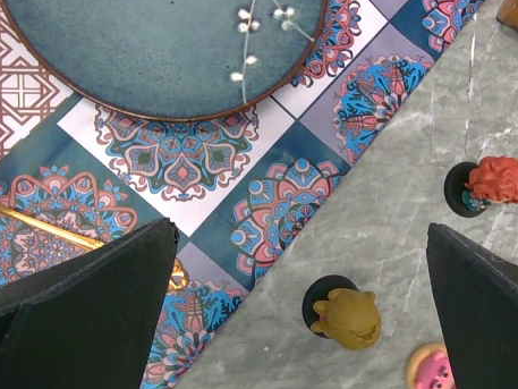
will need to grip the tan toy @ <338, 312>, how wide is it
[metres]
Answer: 0.038
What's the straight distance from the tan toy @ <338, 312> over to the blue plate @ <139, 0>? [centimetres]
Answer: 24.9
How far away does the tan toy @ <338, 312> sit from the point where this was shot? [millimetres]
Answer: 290
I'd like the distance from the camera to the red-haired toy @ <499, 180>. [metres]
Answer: 0.324
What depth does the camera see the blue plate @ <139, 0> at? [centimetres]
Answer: 30.0
